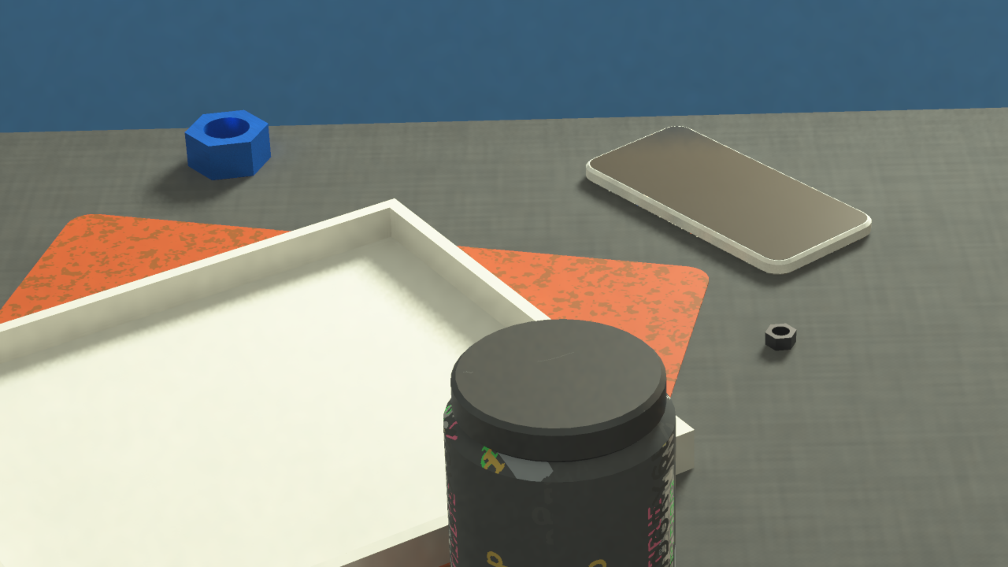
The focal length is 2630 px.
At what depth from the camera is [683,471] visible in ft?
3.731

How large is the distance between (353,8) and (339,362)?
0.541 m

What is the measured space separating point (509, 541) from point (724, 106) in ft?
2.651

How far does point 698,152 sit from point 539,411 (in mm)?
435

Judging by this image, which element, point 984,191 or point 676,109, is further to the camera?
point 676,109

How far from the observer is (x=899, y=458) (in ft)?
3.743

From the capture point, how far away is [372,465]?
1143 millimetres

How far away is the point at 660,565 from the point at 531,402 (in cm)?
8.8

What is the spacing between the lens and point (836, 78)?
1.737 m

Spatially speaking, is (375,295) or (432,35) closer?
(375,295)

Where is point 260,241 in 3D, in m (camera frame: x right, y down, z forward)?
(-0.119, -0.021, 1.286)

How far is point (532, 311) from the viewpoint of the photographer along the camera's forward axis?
1220 millimetres

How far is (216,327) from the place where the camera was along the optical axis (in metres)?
1.249

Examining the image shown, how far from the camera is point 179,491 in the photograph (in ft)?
3.711

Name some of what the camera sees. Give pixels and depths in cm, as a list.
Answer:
- phone [729,199]: 133.2 cm

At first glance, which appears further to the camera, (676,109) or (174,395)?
(676,109)

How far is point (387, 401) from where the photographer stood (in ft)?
3.898

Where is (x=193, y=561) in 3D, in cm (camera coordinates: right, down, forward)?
(-12.8, 11.5, 108.7)
